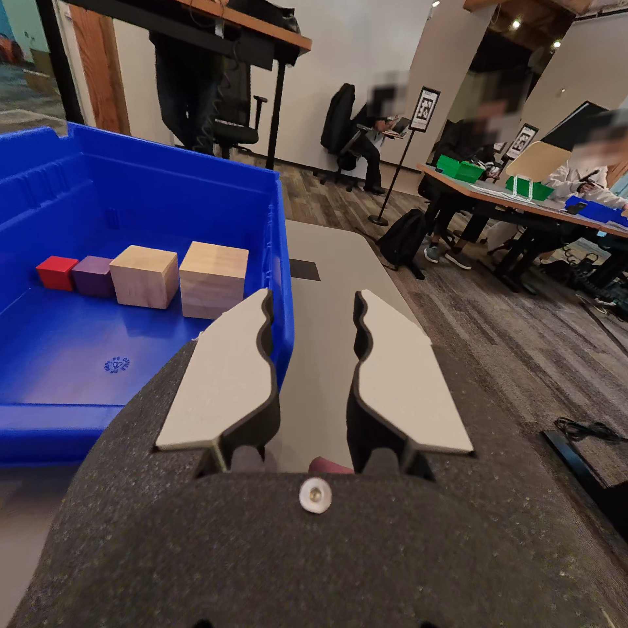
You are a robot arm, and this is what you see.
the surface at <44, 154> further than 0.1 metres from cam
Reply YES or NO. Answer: YES
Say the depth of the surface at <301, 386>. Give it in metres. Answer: around 0.22 metres
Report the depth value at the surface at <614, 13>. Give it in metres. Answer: around 4.21 metres
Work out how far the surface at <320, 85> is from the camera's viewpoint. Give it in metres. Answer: around 3.48 metres
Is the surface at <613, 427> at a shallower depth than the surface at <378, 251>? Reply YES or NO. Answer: YES
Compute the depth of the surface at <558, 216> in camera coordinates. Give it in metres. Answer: around 1.80 metres
